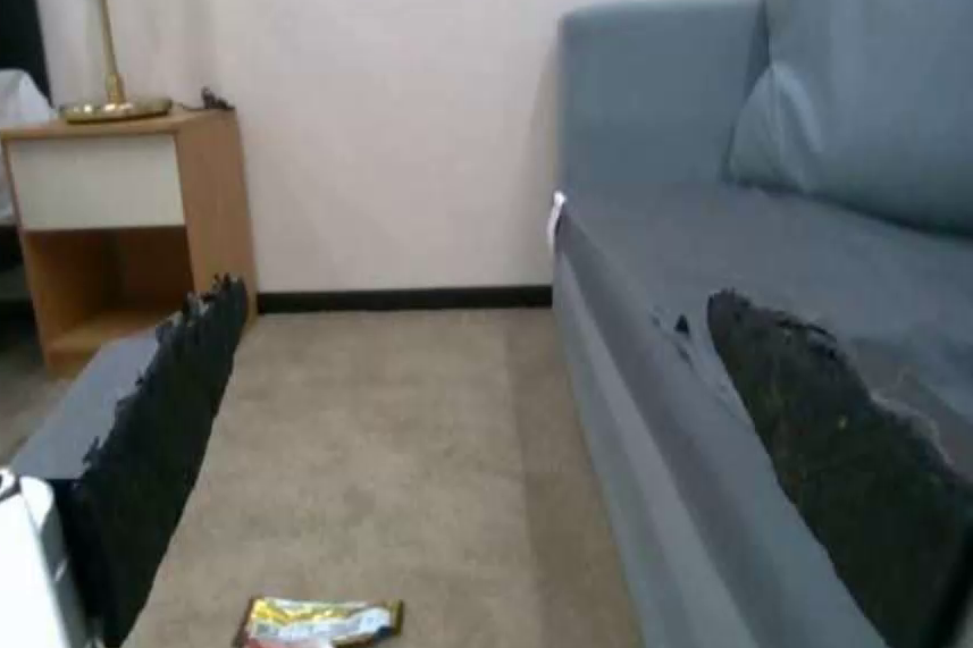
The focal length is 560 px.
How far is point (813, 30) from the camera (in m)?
1.013
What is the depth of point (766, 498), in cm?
37.0
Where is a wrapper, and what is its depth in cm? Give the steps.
Location: (318, 628)
Edges: (242, 626), (399, 630)
Size in pixels = sqrt((399 - 242)^2 + (630 - 626)^2) = 157 px
Real size ≈ 19.9 cm
Depth = focal length * real size / size in pixels = 560 * 19.9 / 157 = 71.0 cm
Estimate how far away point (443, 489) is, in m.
0.935
